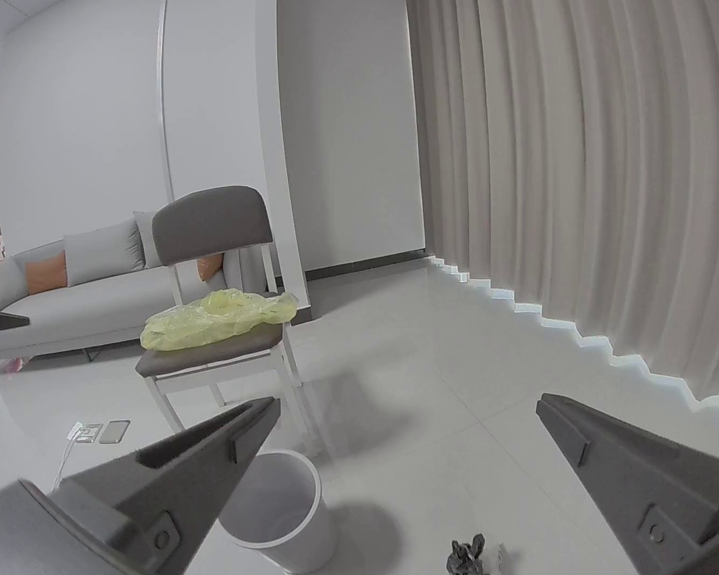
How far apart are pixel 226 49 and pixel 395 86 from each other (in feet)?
4.551

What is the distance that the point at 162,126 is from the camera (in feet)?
5.638

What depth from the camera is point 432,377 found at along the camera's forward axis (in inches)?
42.35

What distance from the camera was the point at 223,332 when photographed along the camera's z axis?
25.48 inches

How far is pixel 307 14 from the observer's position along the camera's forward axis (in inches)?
64.45

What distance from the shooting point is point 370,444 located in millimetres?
832

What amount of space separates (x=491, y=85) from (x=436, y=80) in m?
0.635

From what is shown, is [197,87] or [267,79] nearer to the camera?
[267,79]

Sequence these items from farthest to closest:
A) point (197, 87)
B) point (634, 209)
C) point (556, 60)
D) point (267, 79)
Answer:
point (197, 87), point (267, 79), point (556, 60), point (634, 209)

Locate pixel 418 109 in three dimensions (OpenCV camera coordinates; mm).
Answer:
(456, -1477, 2030)

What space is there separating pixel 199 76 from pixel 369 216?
1.757 m

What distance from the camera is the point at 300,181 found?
6.828 ft

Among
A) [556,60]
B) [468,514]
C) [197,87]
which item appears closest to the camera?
[468,514]

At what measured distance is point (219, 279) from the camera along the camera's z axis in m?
1.449

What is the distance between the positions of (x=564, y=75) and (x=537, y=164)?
0.442m

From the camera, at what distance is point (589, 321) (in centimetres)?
98.2

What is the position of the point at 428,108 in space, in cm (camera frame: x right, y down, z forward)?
(50.5, -140.4, 189.3)

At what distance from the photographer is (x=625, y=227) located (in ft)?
2.516

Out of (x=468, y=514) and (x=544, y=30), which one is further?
(x=544, y=30)

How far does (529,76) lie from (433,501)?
1717 mm

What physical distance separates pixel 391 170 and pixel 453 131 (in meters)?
0.686

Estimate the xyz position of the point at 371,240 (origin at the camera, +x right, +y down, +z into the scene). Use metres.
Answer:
(0.094, -0.397, 2.371)

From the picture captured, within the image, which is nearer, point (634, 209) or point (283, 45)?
point (634, 209)
